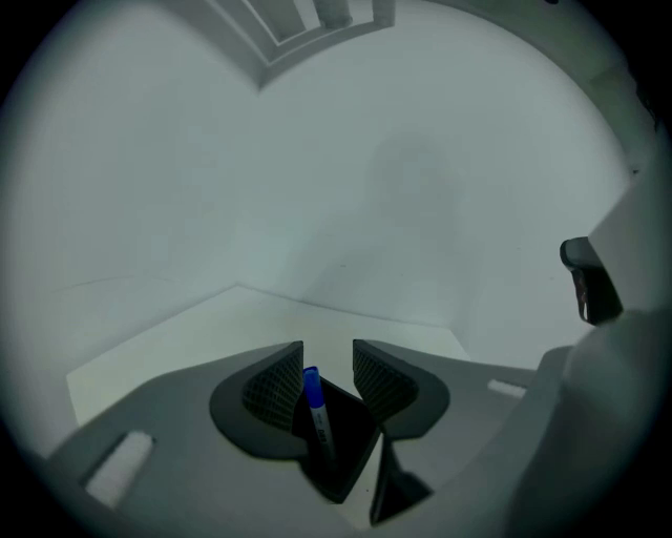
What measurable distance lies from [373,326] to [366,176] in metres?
0.433

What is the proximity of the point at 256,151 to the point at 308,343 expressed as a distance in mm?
636

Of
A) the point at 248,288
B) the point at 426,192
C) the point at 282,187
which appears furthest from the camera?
the point at 248,288

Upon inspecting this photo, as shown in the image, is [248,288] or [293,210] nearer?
[293,210]

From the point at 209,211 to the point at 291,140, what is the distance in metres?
0.352

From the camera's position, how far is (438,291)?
438 millimetres

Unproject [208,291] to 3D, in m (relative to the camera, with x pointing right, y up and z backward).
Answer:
(-0.430, -0.081, -0.452)

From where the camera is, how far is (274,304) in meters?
0.491

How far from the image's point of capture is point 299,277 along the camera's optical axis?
1.698 ft

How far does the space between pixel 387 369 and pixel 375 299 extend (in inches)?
17.09

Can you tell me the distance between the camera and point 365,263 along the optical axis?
18.34 inches

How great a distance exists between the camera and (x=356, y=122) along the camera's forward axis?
0.383 meters

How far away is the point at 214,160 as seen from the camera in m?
0.372

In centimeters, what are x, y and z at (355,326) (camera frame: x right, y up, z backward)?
(5.7, -16.4, -42.6)

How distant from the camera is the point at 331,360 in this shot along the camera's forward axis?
0.989ft

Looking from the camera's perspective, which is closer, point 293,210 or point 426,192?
point 426,192

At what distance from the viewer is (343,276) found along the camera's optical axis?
48.7cm
